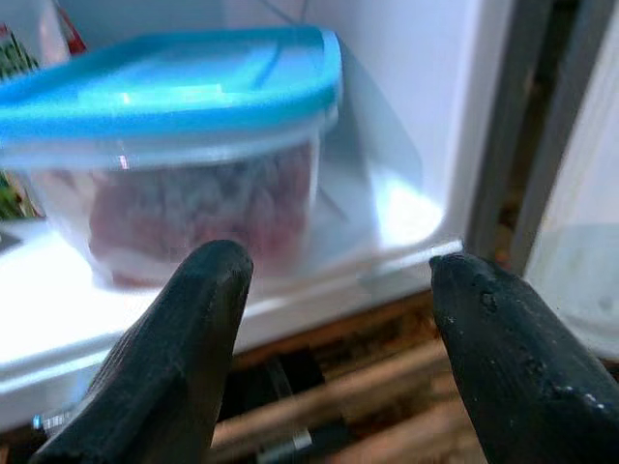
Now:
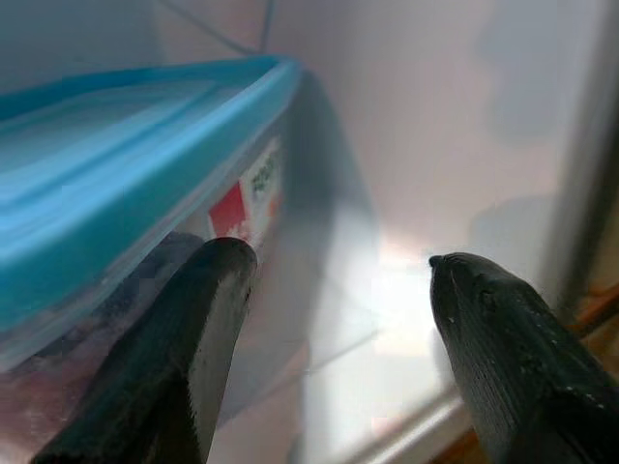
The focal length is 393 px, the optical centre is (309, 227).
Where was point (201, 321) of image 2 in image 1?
on the gripper
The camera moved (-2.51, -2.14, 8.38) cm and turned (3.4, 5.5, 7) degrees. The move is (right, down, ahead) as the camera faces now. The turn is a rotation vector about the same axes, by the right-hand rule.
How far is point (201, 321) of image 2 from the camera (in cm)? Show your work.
Match in image 1: it moves with the camera, so can't triangulate
Depth by eye ≈ 6.6 cm
